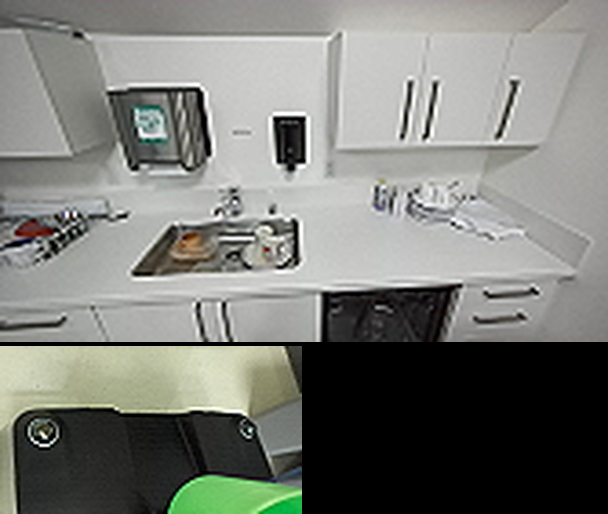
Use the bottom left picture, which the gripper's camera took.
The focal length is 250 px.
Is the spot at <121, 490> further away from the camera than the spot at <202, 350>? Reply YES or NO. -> NO
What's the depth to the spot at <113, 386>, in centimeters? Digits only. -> 92
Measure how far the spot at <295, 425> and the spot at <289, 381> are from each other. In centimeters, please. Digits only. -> 56
